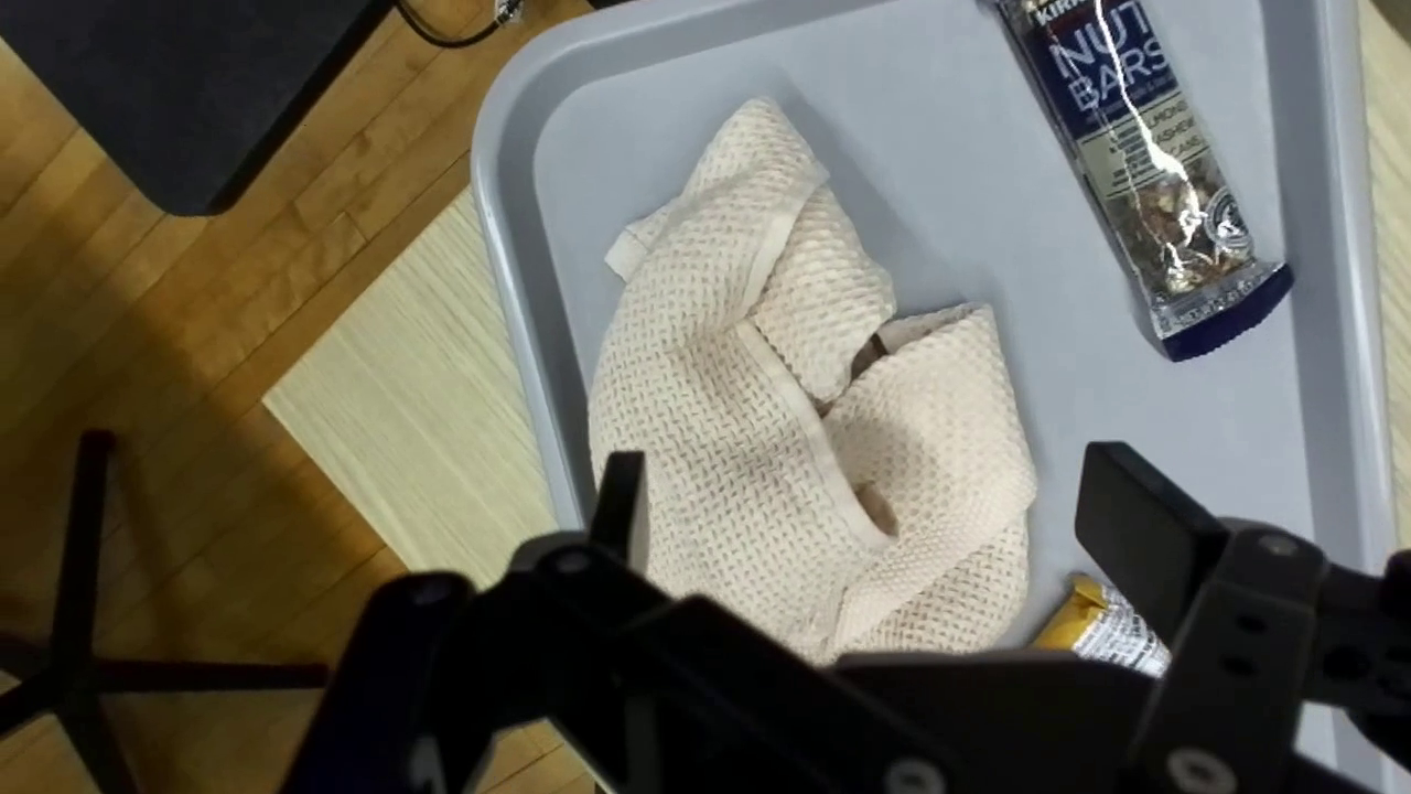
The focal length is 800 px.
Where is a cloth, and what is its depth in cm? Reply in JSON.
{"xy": [707, 442], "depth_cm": 27.8}
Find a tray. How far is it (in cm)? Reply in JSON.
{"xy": [948, 142], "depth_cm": 29.4}
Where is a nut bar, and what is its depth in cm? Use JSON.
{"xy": [1142, 170], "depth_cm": 26.9}
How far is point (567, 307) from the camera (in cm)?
33.4
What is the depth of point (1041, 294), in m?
0.299
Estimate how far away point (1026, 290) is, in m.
0.299
